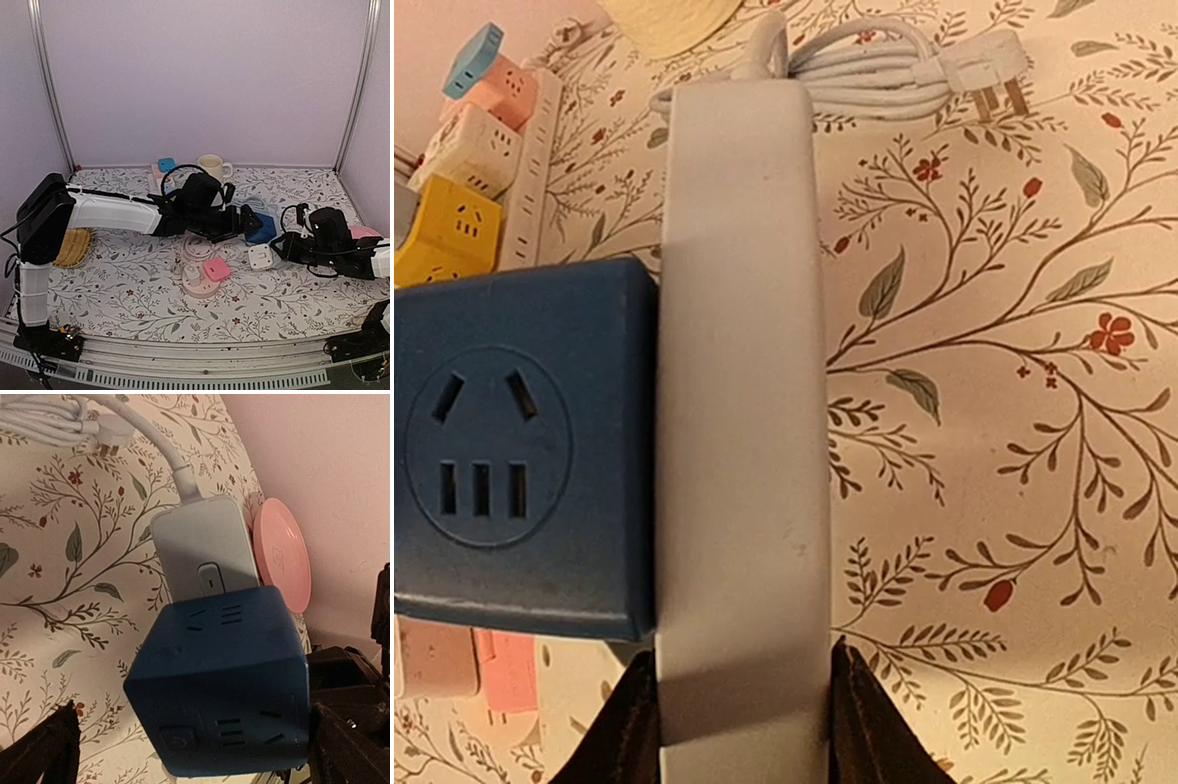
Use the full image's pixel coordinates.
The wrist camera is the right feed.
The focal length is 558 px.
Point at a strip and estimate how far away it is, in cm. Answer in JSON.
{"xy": [746, 408], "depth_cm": 8.3}
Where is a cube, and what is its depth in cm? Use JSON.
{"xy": [501, 449], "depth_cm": 7.8}
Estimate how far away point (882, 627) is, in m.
0.173
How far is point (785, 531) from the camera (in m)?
0.079
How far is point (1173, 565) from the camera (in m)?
0.127
